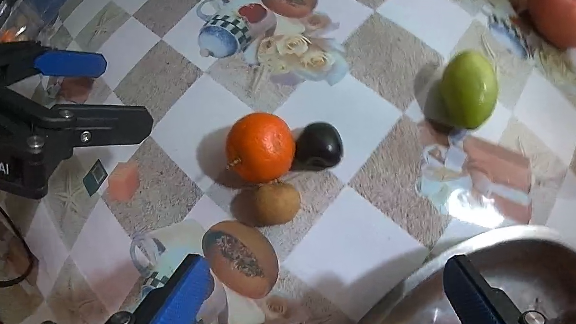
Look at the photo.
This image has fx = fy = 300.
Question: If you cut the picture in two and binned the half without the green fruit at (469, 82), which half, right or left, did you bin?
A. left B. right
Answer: A

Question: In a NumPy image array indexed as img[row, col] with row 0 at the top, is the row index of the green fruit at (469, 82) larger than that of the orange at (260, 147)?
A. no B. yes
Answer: A

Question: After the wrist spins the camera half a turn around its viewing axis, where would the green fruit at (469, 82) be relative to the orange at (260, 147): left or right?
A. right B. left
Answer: B

